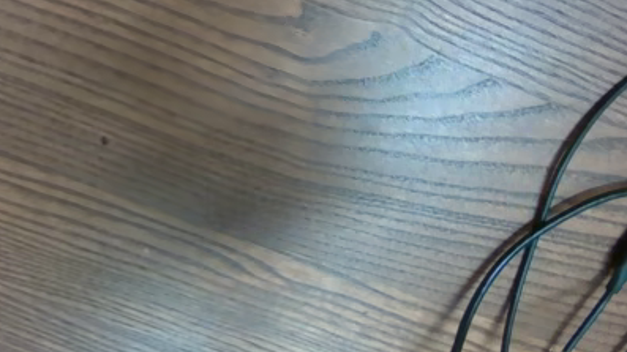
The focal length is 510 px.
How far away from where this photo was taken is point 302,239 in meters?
0.268

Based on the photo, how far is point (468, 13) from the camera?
0.250 metres

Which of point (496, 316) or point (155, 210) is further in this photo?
point (496, 316)

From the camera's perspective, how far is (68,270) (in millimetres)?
265

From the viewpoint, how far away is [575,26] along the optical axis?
25.3cm

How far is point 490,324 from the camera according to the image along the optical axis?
28.4 centimetres

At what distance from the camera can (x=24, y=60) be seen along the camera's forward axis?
24.4 cm

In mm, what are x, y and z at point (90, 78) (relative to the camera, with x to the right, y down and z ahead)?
(-107, -47, 247)

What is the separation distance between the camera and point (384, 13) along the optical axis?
24.8 centimetres

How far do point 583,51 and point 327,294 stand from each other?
177mm

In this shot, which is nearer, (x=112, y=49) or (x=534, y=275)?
(x=112, y=49)

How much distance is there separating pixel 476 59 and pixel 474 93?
1.7cm

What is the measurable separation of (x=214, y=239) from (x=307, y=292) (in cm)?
5.8

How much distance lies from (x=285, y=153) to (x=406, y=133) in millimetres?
62

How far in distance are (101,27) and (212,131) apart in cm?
7.0

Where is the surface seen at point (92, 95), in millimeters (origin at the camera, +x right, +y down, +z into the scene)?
(-107, -39, 248)

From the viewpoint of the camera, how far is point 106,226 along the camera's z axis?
0.262m

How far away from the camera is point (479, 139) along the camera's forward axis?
10.32 inches

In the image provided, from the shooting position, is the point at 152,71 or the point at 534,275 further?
the point at 534,275

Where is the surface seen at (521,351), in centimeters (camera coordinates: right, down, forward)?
(11.9, 10.0, 28.8)

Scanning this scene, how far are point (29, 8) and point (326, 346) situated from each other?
22.5 cm
